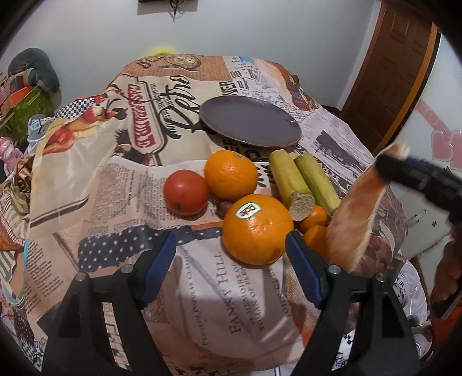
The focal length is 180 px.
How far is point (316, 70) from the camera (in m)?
1.402
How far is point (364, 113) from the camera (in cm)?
154.8
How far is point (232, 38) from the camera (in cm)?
100.1
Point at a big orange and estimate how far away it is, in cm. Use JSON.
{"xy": [257, 224], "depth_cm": 14.2}
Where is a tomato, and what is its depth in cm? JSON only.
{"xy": [185, 188], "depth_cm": 17.0}
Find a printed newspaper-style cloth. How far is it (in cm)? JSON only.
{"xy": [217, 315], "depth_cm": 12.2}
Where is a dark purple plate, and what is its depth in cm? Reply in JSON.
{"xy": [255, 122], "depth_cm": 32.8}
